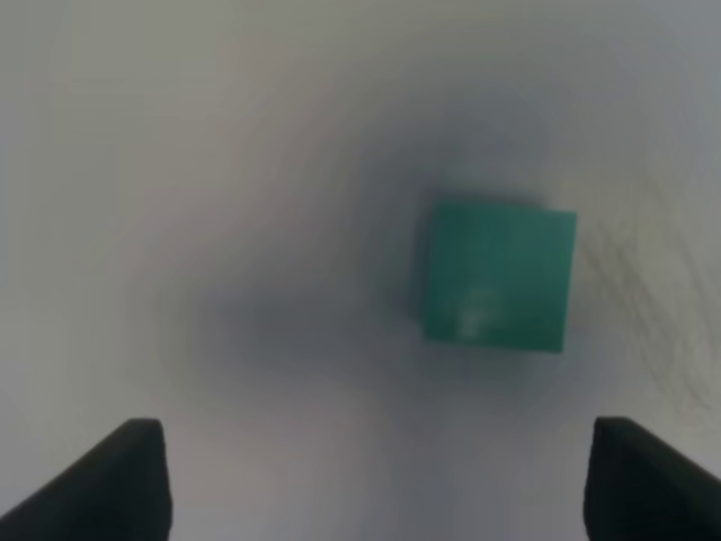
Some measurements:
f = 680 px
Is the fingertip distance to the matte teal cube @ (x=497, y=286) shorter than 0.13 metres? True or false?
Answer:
True.
